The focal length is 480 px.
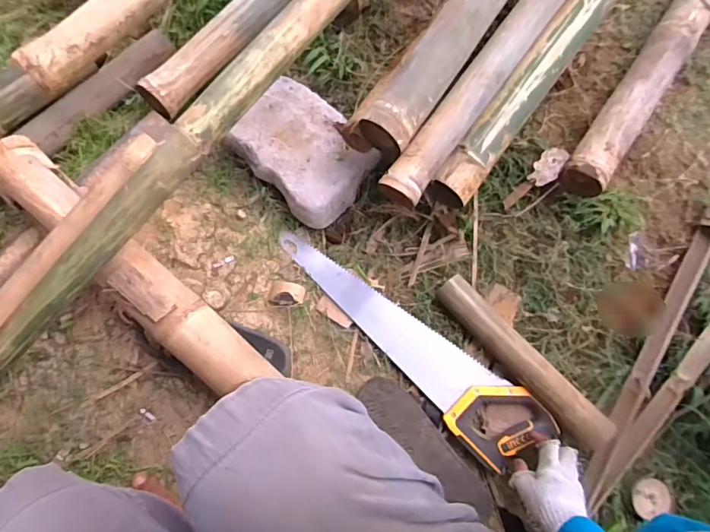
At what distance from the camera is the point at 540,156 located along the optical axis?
2.881ft

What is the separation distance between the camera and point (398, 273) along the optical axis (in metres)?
0.894

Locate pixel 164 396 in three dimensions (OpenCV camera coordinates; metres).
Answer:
(-0.328, 0.225, 0.824)

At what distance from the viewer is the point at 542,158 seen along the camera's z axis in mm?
875

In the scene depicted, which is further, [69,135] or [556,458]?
[69,135]

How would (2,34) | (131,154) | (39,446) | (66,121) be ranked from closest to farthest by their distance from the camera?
(131,154) < (39,446) < (66,121) < (2,34)

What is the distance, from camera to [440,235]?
91.9 cm

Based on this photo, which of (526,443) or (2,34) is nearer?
(526,443)

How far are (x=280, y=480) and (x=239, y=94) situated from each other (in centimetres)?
58.0

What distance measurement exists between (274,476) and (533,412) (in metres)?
0.643

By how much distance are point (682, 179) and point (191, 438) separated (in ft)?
3.040

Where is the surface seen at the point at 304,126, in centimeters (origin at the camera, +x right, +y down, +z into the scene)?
(-9.2, -25.5, 87.3)

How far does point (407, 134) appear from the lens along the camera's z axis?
2.309 ft

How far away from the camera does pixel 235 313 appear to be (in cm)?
85.6

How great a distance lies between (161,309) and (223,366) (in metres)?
0.124

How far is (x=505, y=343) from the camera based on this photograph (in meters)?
0.793

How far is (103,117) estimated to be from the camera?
90.1cm

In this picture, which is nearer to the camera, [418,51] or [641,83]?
[418,51]

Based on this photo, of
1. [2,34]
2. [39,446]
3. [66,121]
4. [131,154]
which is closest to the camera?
[131,154]

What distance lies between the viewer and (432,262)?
893 millimetres

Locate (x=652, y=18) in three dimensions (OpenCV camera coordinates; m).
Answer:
(0.586, -0.487, 0.941)

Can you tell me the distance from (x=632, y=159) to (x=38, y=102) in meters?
1.072

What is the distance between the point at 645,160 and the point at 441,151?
0.419 meters
